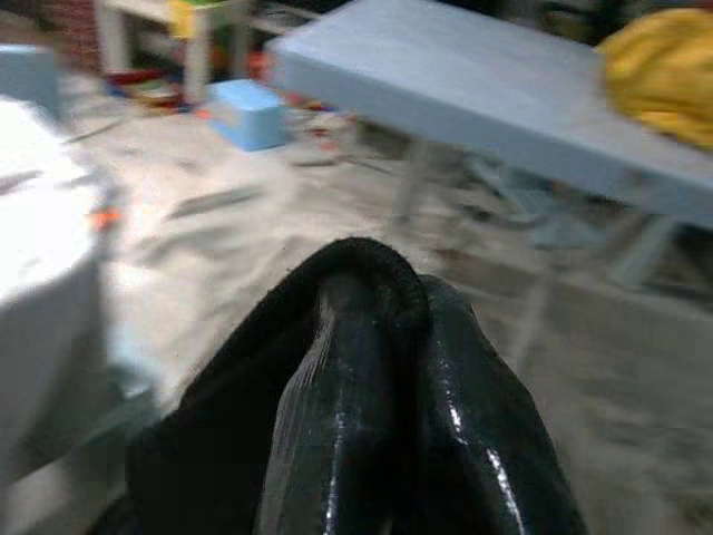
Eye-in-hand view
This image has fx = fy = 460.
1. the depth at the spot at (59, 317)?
Looks like 37.2 centimetres.
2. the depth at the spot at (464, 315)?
Looks like 7.5 centimetres.
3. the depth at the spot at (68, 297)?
Looks like 37.1 centimetres.
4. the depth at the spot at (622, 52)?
Looks like 57.6 centimetres.
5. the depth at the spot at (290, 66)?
Looks like 44.6 centimetres.
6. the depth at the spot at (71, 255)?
Looks like 38.0 centimetres.
